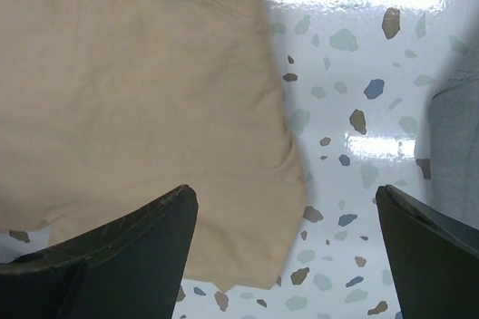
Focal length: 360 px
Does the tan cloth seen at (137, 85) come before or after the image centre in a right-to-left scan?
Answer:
After
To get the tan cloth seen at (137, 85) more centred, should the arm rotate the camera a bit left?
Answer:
Yes
